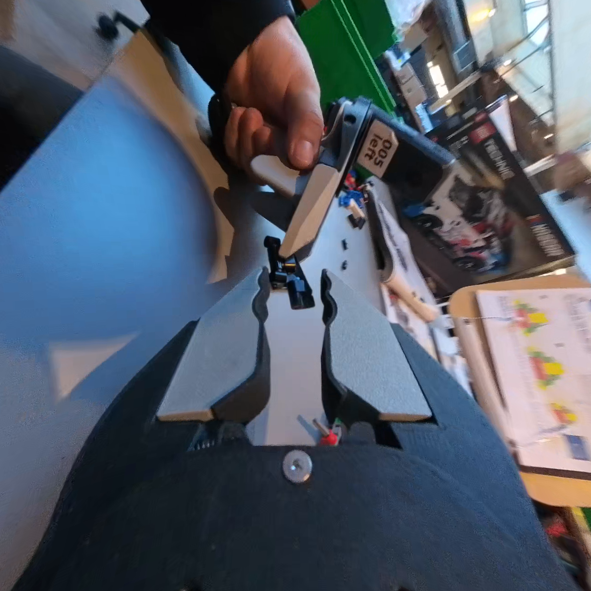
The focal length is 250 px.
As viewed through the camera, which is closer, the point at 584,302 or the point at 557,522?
the point at 584,302

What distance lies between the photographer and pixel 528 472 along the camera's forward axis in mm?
359

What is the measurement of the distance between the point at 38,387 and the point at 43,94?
11.57 inches

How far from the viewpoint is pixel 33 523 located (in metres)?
0.084

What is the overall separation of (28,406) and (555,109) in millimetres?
7604

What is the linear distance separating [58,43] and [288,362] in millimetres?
1429

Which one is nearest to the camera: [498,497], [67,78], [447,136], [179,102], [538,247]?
[498,497]

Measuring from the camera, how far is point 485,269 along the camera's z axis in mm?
535

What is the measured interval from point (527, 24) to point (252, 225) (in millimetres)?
8412

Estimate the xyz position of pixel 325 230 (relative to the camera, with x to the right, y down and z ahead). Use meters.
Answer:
(0.039, -0.086, 0.328)

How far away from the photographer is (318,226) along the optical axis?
155 millimetres

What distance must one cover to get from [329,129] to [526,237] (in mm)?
525

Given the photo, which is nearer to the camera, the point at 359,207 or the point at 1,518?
the point at 1,518

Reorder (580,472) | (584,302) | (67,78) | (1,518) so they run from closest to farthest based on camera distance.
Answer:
(1,518), (580,472), (584,302), (67,78)

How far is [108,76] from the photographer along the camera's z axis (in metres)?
0.164

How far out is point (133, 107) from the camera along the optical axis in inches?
6.74

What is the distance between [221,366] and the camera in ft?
0.248

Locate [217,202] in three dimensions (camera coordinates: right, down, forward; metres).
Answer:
(-0.063, -0.075, 0.200)

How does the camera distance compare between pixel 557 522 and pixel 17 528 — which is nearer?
pixel 17 528

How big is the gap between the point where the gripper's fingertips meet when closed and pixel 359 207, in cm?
36.0

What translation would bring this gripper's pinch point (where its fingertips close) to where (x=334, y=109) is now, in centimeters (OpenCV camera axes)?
(3.4, -14.6, 6.0)

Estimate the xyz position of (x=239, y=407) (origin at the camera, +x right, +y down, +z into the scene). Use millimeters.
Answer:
(-15, 31, 68)

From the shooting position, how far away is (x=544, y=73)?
4.831m

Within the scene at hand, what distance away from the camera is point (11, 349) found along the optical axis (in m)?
0.094

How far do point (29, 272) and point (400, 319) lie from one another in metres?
0.417

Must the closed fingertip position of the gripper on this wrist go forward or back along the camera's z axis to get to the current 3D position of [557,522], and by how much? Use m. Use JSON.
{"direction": "forward", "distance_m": 1.235}

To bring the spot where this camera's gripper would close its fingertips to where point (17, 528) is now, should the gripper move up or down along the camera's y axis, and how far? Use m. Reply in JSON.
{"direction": "down", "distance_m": 0.091}
